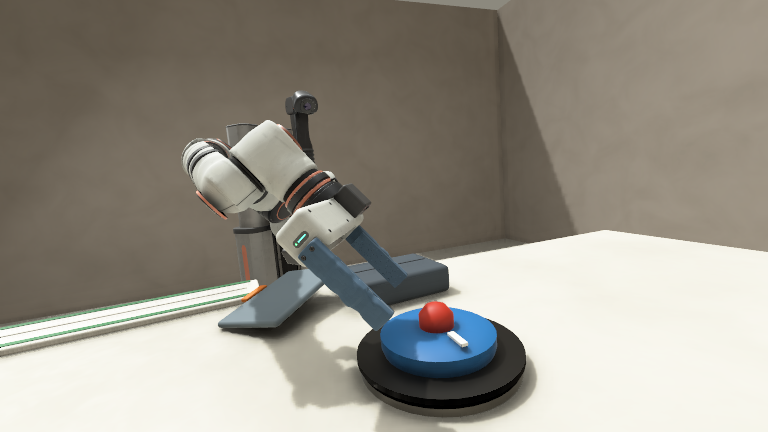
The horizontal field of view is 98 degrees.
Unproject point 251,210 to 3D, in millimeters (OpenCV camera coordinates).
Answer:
(-389, -16, 986)

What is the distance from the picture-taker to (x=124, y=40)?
2.958 m

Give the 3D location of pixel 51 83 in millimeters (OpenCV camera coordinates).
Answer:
(-2790, -1112, 2819)

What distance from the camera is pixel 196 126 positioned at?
3.204 metres

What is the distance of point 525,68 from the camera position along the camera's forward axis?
12.693 ft

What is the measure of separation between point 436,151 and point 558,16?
5.911 ft

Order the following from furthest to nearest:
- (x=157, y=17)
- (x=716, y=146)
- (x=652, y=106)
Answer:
(x=157, y=17) > (x=652, y=106) > (x=716, y=146)

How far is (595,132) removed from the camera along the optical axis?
3161 mm

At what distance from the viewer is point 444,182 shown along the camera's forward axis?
4158mm

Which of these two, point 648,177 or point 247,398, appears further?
point 648,177

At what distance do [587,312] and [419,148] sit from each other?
364.4 cm

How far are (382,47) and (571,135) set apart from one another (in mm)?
2217

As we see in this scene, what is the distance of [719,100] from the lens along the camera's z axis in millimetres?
2294

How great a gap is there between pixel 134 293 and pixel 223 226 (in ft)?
3.242

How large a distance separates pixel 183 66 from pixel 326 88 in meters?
1.332

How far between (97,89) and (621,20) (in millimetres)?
4527

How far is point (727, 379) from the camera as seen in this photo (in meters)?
0.323

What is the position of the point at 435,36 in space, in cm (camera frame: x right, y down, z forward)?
(60.4, -210.6, 394.1)

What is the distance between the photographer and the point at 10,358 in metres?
0.490

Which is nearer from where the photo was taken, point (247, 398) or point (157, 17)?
point (247, 398)

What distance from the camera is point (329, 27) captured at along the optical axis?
353.0cm

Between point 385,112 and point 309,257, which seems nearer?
point 309,257

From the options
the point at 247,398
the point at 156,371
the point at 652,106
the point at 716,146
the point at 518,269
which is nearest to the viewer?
the point at 247,398
